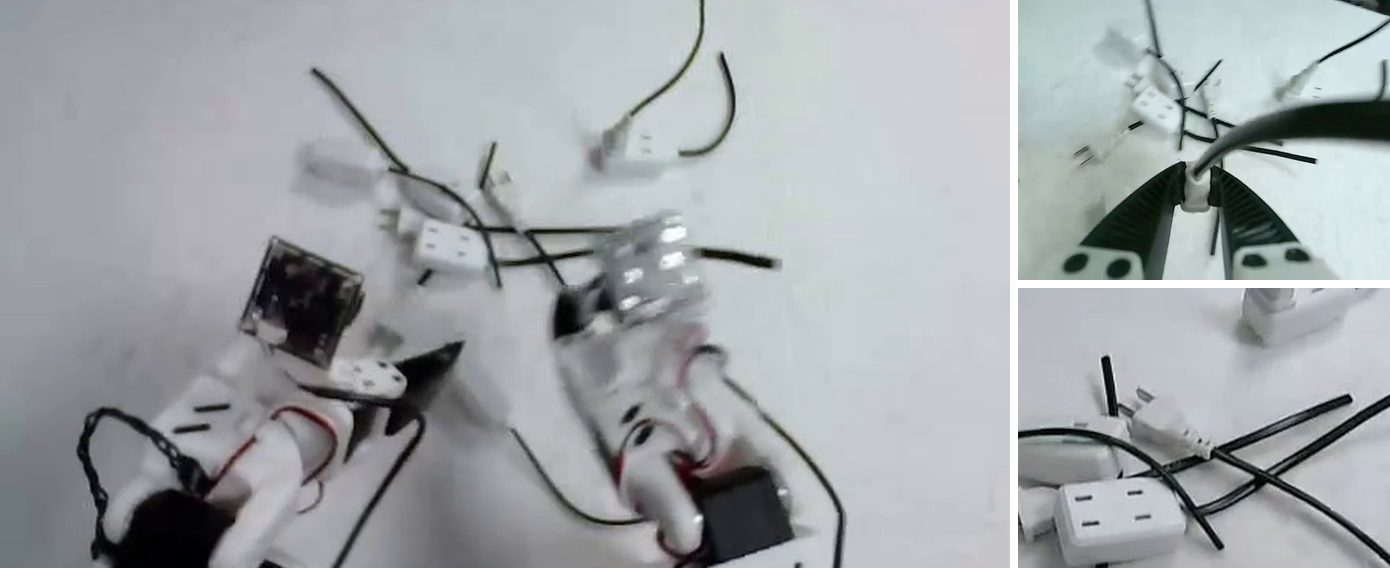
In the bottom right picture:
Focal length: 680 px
- Give the true size of the white outlet at x=1121, y=521 along its longest axis. Round it.
- It's about 5 cm long.
- Determine whether the white outlet at x=1121, y=521 is wider than 8 cm. Return a boolean.
- False
- Depth estimate for the white outlet at x=1121, y=521, please. Round it.
- The depth is 26 cm.
